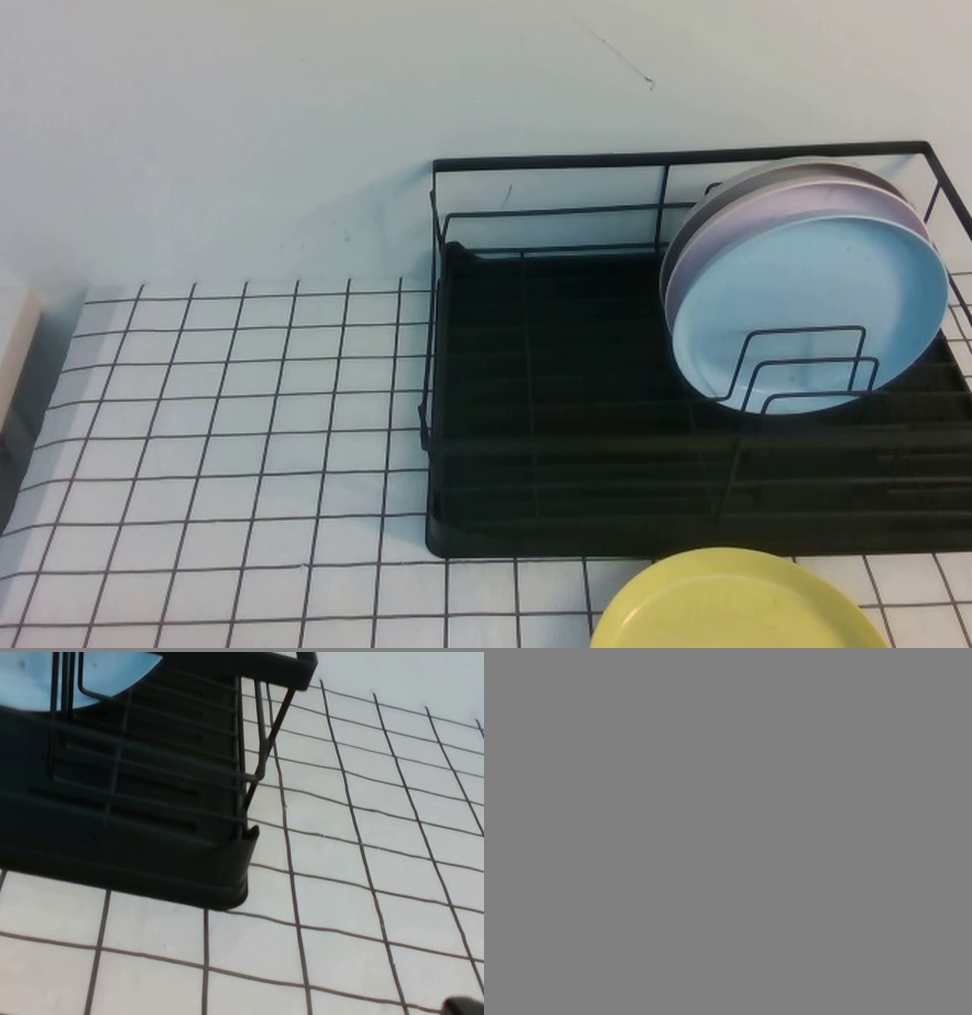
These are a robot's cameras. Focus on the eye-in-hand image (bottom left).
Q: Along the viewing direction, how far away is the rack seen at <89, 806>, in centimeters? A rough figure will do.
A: 29
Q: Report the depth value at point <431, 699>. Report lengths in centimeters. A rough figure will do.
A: 48
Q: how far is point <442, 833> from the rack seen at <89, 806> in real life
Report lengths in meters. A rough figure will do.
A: 0.19
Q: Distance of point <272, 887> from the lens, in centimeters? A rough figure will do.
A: 30
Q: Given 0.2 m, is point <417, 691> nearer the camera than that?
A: No
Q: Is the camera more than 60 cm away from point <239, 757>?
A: No
